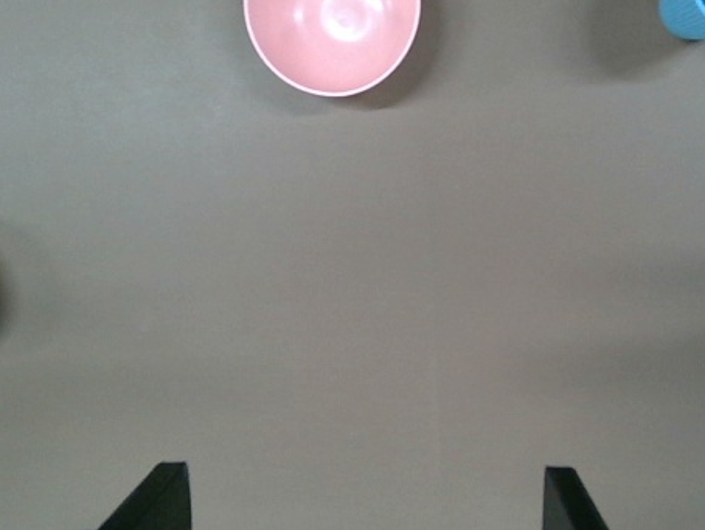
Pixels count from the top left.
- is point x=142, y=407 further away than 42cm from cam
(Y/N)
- Y
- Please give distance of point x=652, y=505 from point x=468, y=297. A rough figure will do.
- roughly 27cm
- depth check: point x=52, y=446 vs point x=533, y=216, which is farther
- point x=52, y=446
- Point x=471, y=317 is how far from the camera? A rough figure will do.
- roughly 54cm
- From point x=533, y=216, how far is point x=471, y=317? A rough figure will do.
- roughly 11cm
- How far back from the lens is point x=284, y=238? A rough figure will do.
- roughly 55cm
